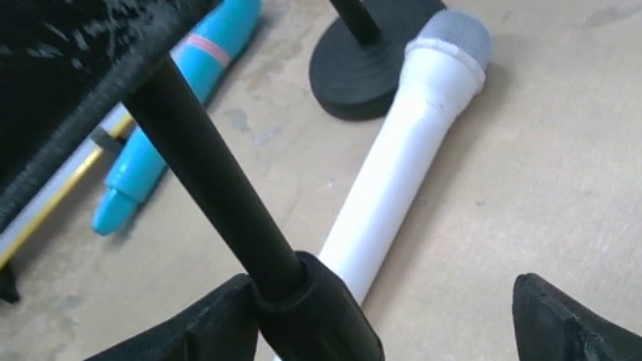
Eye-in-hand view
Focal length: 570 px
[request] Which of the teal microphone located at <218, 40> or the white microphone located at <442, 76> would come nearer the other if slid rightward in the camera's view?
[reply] the teal microphone
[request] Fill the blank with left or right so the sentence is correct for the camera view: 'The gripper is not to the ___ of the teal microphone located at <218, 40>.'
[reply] left
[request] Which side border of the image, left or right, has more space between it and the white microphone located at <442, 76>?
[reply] left
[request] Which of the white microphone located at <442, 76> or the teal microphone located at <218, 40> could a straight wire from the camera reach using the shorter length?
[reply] the white microphone
